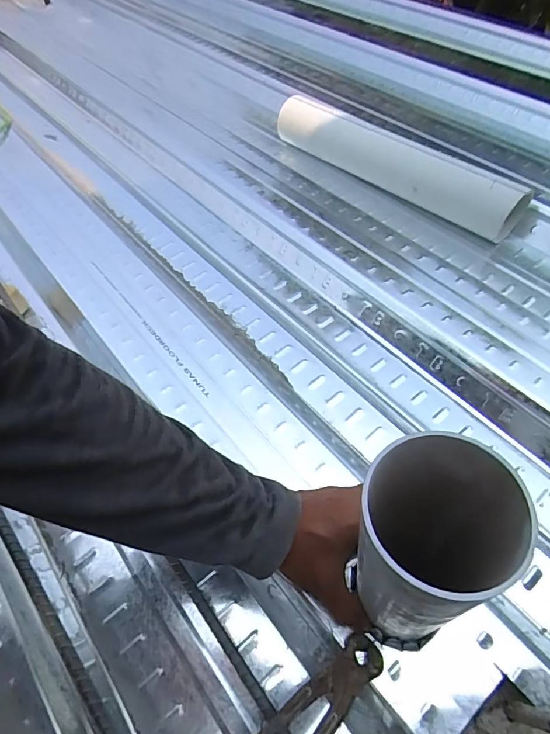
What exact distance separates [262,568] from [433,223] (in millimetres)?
658

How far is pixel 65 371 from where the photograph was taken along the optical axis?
27.0 cm

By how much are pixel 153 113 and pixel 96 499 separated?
1009mm

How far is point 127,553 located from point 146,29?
5.212 feet

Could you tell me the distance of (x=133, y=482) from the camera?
291 mm

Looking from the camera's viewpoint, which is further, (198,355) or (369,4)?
(369,4)

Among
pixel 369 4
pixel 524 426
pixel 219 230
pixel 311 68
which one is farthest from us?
pixel 369 4

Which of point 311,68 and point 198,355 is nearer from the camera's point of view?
point 198,355

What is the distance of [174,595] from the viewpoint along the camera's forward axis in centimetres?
43.2

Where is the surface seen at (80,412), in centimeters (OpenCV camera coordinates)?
(-12.5, 2.9, 27.2)

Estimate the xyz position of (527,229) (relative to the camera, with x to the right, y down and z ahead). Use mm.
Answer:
(431, -234, 722)

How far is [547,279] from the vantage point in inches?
26.54

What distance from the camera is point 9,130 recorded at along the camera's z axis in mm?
949

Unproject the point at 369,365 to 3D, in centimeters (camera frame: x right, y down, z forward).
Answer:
(13.1, -0.2, 58.6)

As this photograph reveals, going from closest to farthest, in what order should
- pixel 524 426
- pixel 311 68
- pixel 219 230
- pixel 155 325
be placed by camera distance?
pixel 524 426 < pixel 155 325 < pixel 219 230 < pixel 311 68

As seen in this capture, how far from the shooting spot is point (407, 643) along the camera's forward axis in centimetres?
35.7

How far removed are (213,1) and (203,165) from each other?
1203 millimetres

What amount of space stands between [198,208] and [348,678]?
75.6cm

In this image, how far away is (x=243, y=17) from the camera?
4.974 feet

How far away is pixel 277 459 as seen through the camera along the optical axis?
462 millimetres

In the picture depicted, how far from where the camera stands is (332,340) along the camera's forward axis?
608 millimetres

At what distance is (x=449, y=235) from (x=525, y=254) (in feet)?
0.413

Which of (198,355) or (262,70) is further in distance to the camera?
(262,70)
